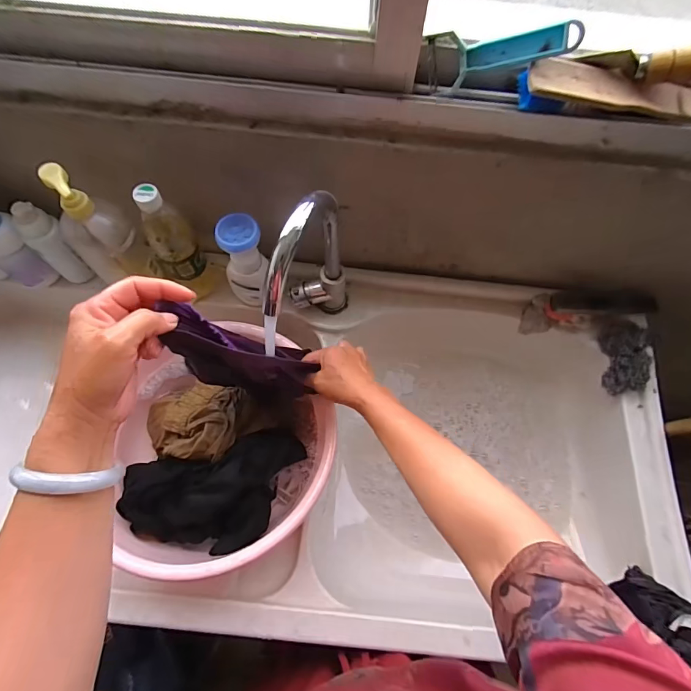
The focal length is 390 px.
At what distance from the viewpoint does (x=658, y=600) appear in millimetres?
549

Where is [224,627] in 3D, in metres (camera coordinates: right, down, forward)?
(-0.166, 0.385, 0.538)

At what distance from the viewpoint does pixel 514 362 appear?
0.790 meters

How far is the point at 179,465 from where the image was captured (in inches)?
22.78

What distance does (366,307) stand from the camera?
0.726 metres

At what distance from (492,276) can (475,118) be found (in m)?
0.319

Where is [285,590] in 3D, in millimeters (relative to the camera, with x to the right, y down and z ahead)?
(-86, 353, 566)

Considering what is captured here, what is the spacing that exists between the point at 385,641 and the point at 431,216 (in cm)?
62.5

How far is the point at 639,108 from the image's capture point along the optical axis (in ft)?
1.432

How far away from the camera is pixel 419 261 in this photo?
0.707 m

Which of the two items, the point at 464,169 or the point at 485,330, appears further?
the point at 485,330

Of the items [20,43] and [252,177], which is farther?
[252,177]

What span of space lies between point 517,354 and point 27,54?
0.869m

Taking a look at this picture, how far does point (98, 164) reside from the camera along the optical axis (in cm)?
52.7

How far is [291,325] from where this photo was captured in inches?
28.66

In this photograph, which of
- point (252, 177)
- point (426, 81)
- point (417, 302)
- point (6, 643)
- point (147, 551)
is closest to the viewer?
point (6, 643)

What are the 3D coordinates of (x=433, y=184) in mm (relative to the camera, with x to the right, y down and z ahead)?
(137, -252, 614)

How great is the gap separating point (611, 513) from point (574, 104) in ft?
2.074

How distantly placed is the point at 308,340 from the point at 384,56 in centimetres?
44.9

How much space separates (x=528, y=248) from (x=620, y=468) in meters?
0.405

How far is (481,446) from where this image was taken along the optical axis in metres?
0.786

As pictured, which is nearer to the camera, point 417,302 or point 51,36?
point 51,36

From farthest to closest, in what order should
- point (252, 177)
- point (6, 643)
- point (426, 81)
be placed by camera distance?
1. point (252, 177)
2. point (426, 81)
3. point (6, 643)
